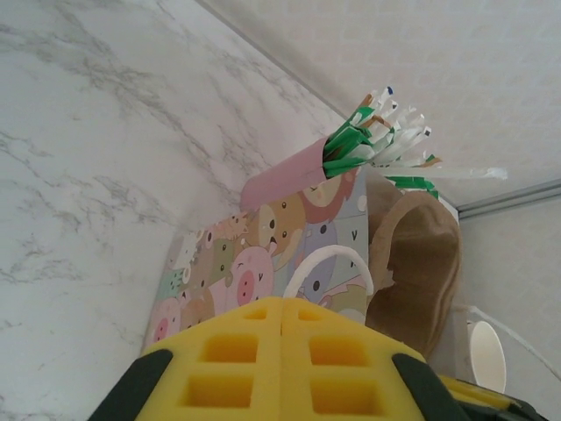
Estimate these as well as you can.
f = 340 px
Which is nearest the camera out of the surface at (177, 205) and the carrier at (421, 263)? the carrier at (421, 263)
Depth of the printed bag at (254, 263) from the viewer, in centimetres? 22.3 centimetres
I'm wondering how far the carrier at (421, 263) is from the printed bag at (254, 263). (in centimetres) 11.5 centimetres
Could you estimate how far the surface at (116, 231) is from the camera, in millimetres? 359 millimetres
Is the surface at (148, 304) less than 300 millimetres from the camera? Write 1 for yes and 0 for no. 0
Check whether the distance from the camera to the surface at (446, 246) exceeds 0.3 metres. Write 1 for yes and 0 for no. 0
